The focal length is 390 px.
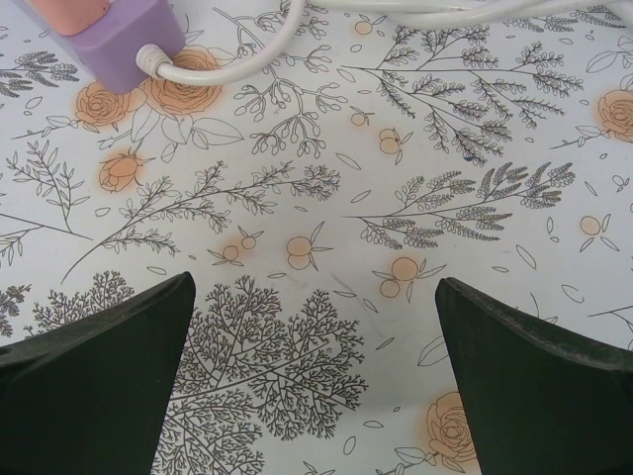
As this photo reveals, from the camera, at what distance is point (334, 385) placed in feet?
0.523

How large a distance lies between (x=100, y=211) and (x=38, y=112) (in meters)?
0.064

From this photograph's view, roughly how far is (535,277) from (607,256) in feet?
0.118

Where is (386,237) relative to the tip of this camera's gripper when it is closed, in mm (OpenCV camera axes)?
(32, -19, 27)

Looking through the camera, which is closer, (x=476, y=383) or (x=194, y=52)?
(x=476, y=383)

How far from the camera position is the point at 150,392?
0.113 m

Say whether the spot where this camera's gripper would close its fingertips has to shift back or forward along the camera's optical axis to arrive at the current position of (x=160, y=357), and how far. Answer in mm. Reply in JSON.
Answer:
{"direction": "back", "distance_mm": 29}

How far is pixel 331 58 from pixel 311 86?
2.0 cm

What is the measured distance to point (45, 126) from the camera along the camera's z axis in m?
0.188

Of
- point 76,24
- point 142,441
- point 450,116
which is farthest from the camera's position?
point 450,116

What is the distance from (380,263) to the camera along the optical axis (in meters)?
0.173

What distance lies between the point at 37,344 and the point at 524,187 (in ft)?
0.633

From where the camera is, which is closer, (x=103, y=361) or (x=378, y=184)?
(x=103, y=361)

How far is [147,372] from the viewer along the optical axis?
11.2 cm

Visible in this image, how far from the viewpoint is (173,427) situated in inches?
6.09

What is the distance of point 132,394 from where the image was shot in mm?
103

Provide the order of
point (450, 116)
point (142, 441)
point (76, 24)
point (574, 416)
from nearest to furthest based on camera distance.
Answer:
point (574, 416)
point (142, 441)
point (76, 24)
point (450, 116)

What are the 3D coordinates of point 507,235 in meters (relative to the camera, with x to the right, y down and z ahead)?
(0.086, 0.000, 0.177)

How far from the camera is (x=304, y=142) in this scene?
18.7 centimetres

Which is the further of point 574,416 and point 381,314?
point 381,314

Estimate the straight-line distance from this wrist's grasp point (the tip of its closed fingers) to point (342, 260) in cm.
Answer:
2.8

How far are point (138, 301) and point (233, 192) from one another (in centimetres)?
7.9

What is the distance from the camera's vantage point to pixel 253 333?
0.539ft

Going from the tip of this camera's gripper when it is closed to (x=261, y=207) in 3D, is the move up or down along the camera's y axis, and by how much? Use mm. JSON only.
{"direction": "up", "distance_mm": 32}

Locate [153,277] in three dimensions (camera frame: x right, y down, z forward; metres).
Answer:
(-0.072, 0.018, 0.170)

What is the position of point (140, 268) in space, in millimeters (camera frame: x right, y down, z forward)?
(-78, 14, 171)

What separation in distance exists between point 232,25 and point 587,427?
0.221m
